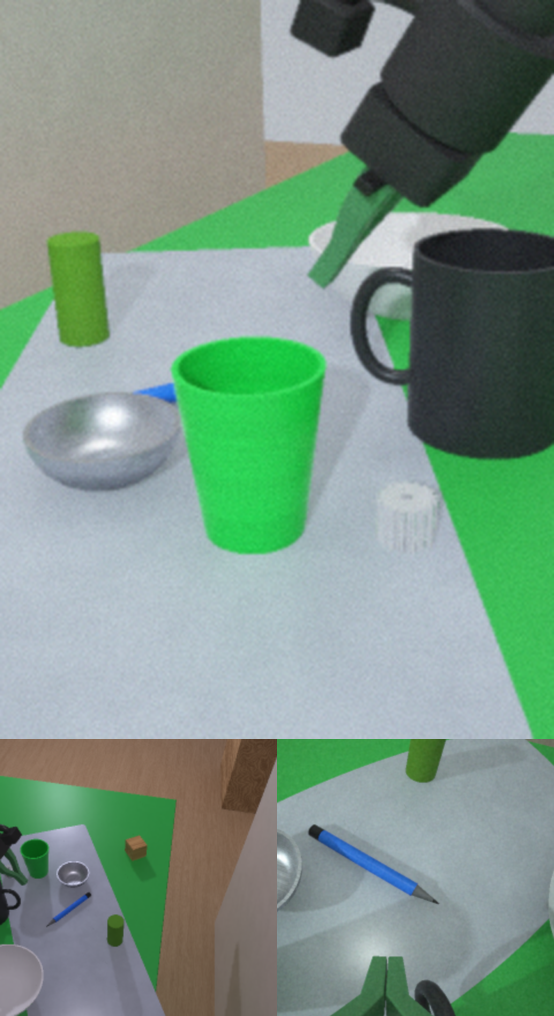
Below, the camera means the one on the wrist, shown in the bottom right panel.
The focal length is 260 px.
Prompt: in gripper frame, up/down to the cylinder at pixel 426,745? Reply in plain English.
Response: Measured in the wrist cam image, the cylinder at pixel 426,745's vertical distance from the end effector's aim line is 5.8 inches up.

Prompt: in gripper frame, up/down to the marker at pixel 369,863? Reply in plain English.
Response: Measured in the wrist cam image, the marker at pixel 369,863's vertical distance from the end effector's aim line is 1.2 inches up.

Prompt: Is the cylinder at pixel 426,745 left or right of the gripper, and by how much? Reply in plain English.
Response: Lining my fingers up with the cylinder at pixel 426,745 takes a sideways move of 1.3 inches to the right.

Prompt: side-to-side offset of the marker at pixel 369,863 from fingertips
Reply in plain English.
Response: Taken left-right from the claw, the marker at pixel 369,863 is located 0.8 inches to the left.

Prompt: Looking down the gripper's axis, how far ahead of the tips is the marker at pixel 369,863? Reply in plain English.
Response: The approach-axis offset between the TCP and the marker at pixel 369,863 is 4.7 inches.

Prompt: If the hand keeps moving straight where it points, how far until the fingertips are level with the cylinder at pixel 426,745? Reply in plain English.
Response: For the fingertips to be even with the cylinder at pixel 426,745, the arm must advance 6.0 inches.

